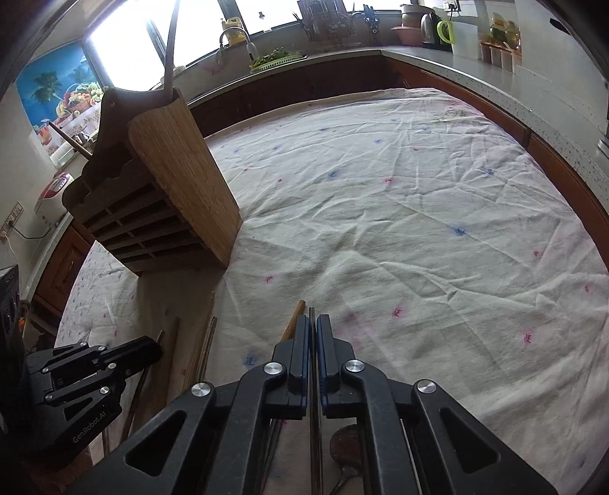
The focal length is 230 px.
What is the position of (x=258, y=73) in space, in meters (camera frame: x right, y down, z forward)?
(-0.241, -0.881, 0.822)

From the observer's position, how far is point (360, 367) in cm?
7.5

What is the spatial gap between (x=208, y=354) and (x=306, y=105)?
1.378 ft

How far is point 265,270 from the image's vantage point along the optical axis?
0.577 feet

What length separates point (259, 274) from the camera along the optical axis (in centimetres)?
17.5

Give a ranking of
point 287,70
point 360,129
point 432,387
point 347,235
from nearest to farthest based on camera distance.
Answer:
point 432,387
point 347,235
point 360,129
point 287,70

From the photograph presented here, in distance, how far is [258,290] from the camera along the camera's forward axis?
166 millimetres

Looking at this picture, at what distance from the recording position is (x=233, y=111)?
3.233 ft

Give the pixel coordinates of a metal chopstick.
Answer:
(311, 313)

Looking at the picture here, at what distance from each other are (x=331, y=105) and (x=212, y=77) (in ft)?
4.92

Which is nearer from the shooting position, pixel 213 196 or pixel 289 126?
pixel 213 196

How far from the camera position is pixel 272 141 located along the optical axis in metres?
0.32

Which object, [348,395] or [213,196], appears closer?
[348,395]

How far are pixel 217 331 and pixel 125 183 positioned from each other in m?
0.12

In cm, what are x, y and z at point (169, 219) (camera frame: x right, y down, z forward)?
(-10.1, -3.0, 14.6)

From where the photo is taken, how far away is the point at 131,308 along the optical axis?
19.4cm

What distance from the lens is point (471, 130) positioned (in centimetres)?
22.1

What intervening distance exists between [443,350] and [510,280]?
7.2 cm
